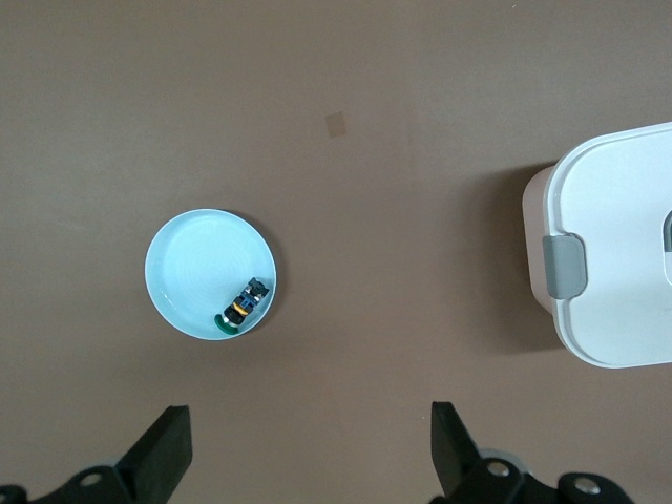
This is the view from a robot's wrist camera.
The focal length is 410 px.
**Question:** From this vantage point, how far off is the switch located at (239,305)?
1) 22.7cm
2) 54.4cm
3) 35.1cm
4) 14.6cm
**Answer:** 2

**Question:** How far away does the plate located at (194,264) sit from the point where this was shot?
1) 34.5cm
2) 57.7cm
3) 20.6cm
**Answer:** 2

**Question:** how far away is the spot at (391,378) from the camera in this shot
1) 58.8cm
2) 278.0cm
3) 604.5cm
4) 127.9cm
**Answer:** 1

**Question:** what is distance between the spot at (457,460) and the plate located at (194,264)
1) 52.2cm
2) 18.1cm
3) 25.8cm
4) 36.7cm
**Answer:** 1

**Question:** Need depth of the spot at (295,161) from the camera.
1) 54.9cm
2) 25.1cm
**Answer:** 1

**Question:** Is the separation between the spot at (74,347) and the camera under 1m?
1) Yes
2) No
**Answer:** 1

